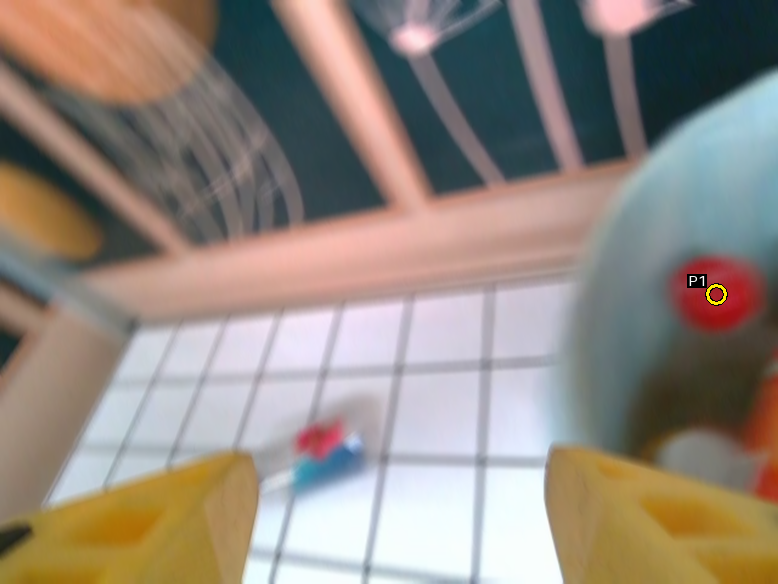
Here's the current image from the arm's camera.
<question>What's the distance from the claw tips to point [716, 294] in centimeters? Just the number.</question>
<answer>18.3</answer>
